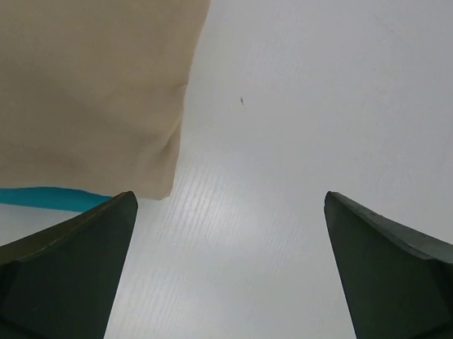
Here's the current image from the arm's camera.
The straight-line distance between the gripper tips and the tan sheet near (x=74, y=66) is 14.3 centimeters.
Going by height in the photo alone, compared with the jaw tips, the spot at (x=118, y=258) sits lower.
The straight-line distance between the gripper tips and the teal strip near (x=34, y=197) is 15.9 centimeters.
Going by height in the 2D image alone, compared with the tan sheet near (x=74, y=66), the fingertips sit lower.
